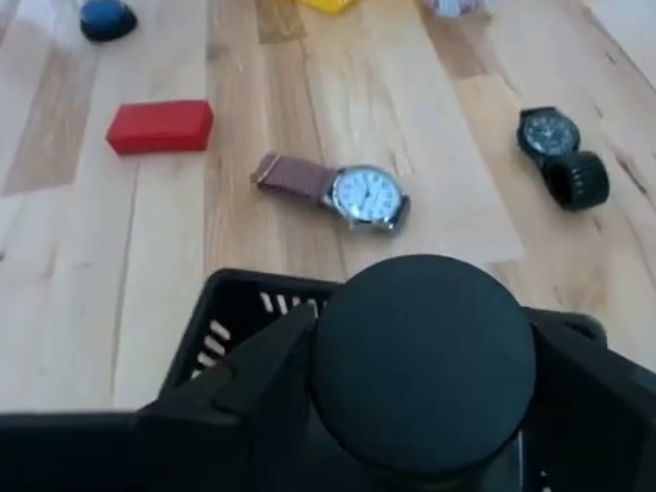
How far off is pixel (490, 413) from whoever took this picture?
7.6 centimeters
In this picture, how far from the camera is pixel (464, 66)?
32.3 centimeters
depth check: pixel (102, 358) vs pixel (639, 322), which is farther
Pixel (102, 358)
